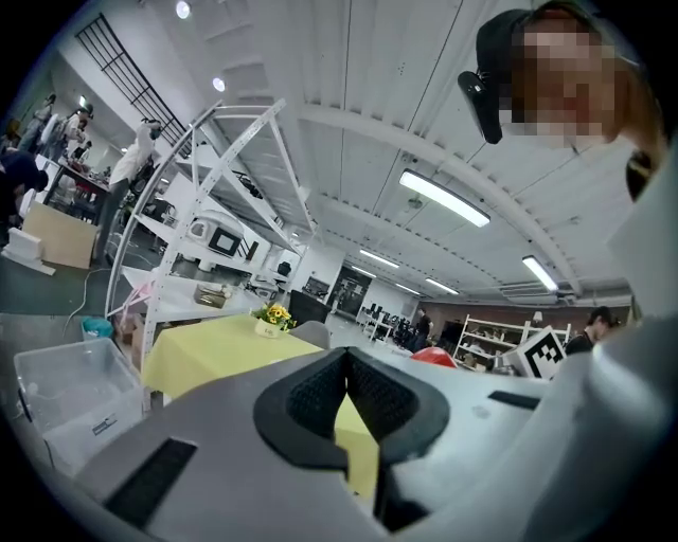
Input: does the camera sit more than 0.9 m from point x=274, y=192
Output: Yes
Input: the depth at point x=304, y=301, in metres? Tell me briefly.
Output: Roughly 1.63 m from the viewpoint.
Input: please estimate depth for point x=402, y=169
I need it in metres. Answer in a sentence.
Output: It's 1.84 m away.
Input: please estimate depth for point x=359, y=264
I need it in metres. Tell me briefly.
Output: Depth: 5.49 m.
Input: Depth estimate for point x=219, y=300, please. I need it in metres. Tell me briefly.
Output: 1.01 m or so.
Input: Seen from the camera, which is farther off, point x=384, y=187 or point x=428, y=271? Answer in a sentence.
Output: Point x=428, y=271 lies farther out.
